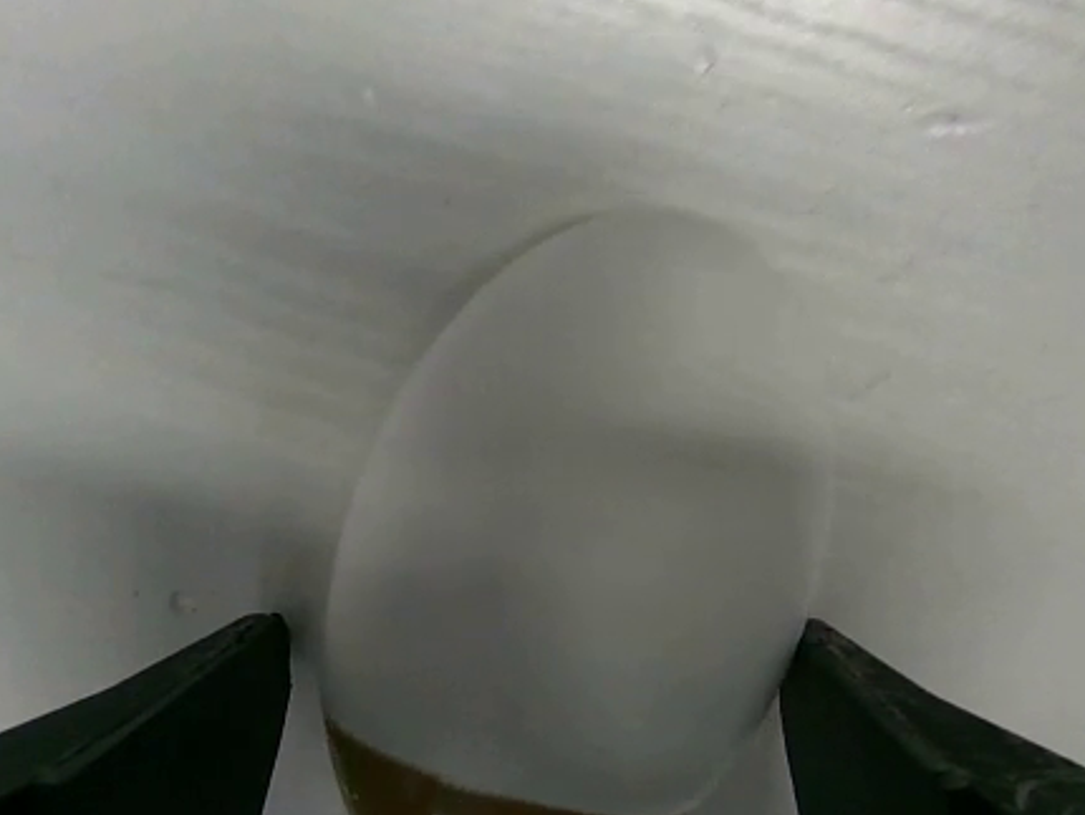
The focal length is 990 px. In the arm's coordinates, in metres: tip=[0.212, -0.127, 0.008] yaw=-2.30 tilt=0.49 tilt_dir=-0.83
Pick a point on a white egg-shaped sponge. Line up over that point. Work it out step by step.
White egg-shaped sponge: at (584, 546)
Where the gripper would land: (528, 638)
Gap right in the image ~ 0.009 m
Gap up in the image ~ 0.017 m
Image right, in the arm's axes = (cos(yaw), sin(yaw)) = (cos(-2.30), sin(-2.30)) = (-0.666, -0.746)
Image up, in the arm's axes = (-sin(yaw), cos(yaw)) = (0.746, -0.666)
Move = gap right * image right + gap up * image up = 0.009 * (-0.666, -0.746) + 0.017 * (0.746, -0.666) = (0.007, -0.018) m
New position = tip + move = (0.212, -0.127) + (0.007, -0.018) = (0.219, -0.145) m
Length of the move = sqrt(0.007**2 + (-0.018)**2) = 0.019 m
Lined up to begin with (within 0.02 m)? 0.019 < 0.02, so yes
